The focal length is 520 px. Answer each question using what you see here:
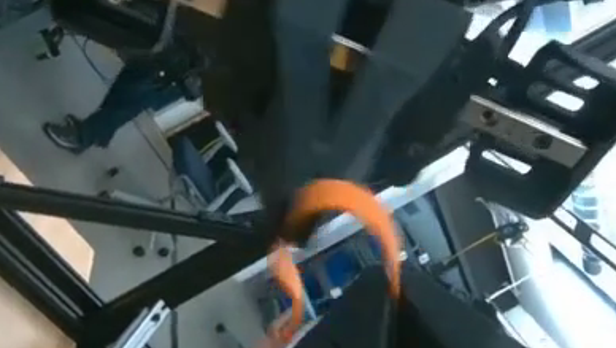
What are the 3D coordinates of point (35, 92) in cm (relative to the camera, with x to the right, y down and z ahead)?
(-146.6, -43.5, 290.2)

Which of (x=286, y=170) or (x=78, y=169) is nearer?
(x=286, y=170)

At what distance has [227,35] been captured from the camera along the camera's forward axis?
0.495ft

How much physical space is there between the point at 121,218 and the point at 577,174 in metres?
0.470

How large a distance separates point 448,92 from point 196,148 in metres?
3.401

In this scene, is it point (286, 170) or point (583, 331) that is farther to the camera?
point (583, 331)

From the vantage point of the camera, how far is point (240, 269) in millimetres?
591

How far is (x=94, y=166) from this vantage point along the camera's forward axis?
3.070 m

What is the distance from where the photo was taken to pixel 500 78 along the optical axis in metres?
0.171

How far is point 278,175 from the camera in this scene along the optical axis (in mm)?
109

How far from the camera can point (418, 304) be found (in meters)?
0.083

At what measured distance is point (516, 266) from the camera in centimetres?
442.2

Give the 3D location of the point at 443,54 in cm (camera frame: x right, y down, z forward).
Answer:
(3.8, -3.3, 14.2)

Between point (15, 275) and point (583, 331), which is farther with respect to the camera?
point (583, 331)

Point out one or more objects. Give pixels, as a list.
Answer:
- rubber band (351, 197)

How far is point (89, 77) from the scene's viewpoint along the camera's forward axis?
12.113ft

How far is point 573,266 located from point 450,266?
1.040 meters

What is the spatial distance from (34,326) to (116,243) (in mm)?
2540
